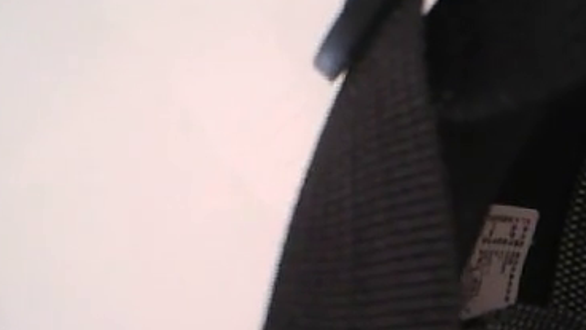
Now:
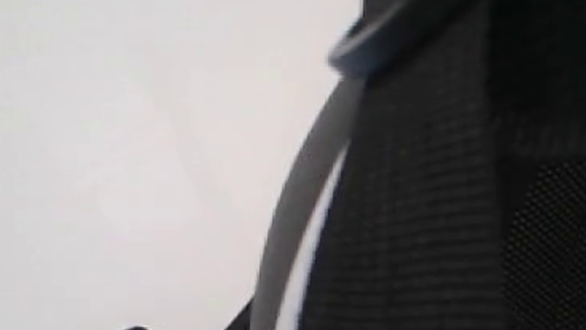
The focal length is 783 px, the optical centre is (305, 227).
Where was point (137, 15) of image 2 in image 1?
out of view
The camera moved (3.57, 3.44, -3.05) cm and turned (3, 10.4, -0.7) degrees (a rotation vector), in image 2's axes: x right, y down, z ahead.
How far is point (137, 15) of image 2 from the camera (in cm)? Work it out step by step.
Match in image 1: out of view, so can't triangulate
Depth by eye: about 94.0 cm
